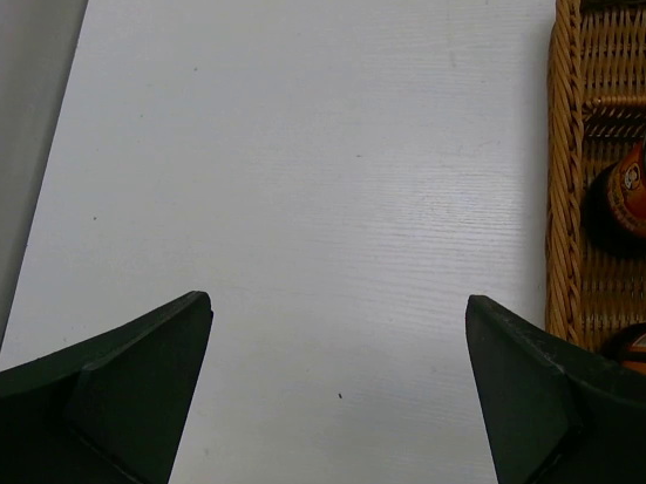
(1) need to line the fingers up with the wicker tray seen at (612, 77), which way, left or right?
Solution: Looks like right.
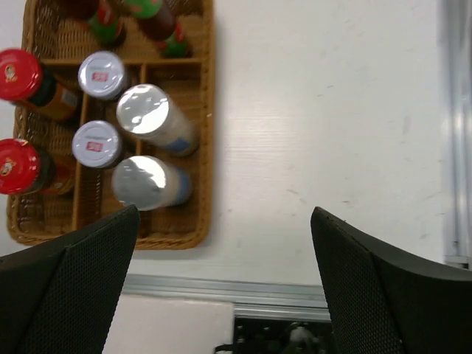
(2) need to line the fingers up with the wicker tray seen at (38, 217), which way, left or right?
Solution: Looks like left.
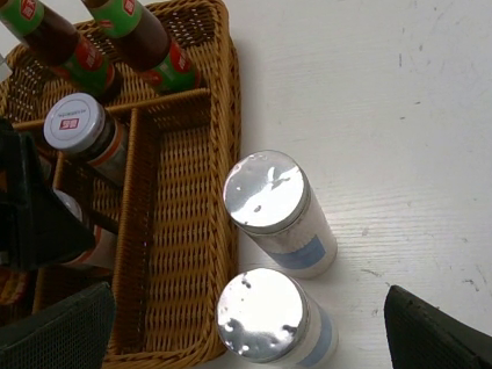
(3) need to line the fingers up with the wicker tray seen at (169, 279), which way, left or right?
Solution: Looks like left.
